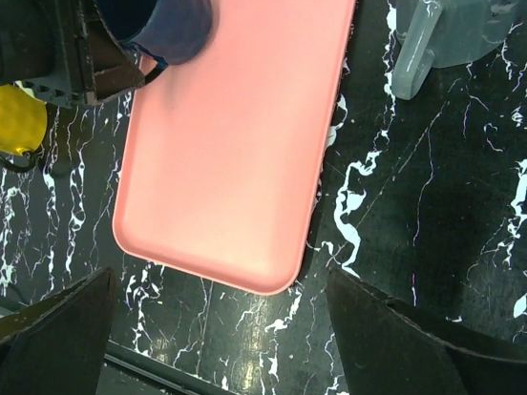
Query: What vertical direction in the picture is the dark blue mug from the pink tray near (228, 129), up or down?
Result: Up
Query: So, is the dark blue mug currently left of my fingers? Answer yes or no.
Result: Yes
